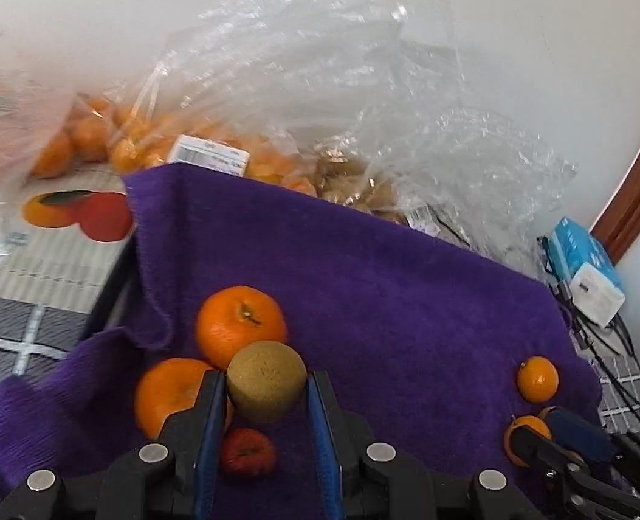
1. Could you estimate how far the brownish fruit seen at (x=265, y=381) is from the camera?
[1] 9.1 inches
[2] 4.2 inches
2
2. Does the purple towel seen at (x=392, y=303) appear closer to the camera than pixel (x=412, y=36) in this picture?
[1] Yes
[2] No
1
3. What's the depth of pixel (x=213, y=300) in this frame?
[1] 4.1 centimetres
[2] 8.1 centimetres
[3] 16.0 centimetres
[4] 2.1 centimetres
3
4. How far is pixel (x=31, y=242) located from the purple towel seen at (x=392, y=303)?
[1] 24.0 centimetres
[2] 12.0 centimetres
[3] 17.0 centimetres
1
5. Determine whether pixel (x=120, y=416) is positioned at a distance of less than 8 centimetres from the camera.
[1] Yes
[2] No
2
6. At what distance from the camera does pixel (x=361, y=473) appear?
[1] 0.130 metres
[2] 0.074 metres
2
